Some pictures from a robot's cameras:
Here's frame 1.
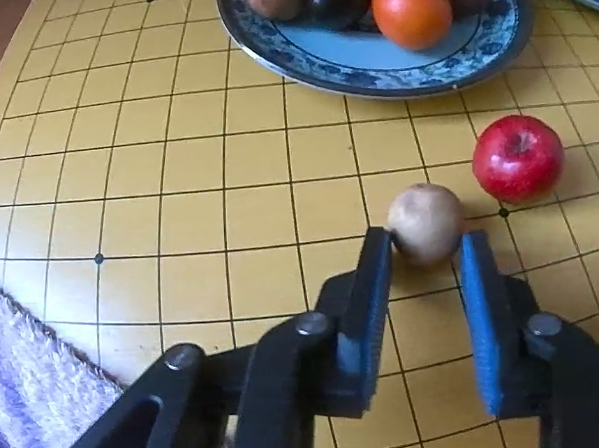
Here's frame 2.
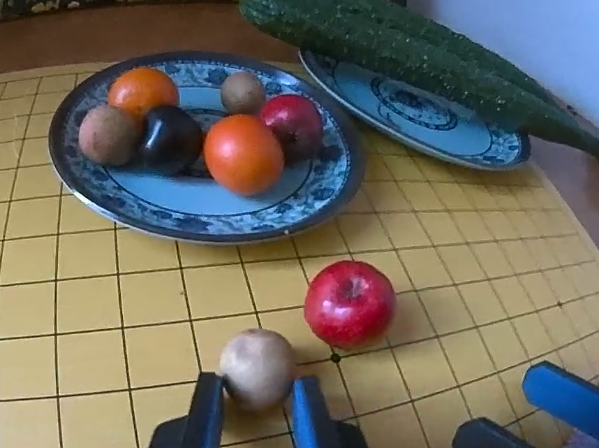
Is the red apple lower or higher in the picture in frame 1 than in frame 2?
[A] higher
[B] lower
[A]
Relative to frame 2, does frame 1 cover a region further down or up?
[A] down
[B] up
[A]
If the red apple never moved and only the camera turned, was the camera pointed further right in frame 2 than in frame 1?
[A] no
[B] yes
[B]
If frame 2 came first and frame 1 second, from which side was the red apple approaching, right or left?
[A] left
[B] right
[A]
